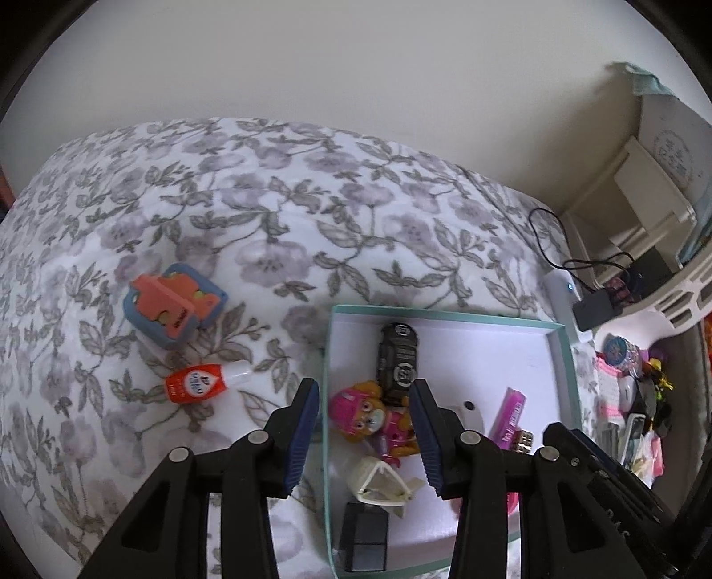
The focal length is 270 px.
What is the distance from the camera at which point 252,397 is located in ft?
0.668

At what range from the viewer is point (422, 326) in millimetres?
260

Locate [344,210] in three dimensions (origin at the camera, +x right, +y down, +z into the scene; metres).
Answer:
(-0.019, -0.119, 0.301)

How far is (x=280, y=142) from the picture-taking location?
13.34 inches

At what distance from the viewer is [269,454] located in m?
0.070

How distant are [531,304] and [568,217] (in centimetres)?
36.1

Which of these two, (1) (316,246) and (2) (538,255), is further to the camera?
(2) (538,255)

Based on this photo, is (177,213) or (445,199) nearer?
(177,213)

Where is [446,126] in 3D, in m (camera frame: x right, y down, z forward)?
(0.147, -0.323, 0.375)

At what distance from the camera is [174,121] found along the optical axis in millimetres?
329

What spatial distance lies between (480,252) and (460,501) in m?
0.292

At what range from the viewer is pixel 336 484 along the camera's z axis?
187mm

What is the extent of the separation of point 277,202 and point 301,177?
0.065m

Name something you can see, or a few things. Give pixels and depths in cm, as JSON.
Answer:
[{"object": "orange squeeze bottle", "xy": [200, 381], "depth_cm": 18.0}, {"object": "floral cloth", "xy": [266, 222], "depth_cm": 26.9}]

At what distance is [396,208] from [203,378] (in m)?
0.284

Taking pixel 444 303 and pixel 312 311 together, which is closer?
pixel 312 311

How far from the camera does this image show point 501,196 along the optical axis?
0.410m

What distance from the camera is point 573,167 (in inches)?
15.11
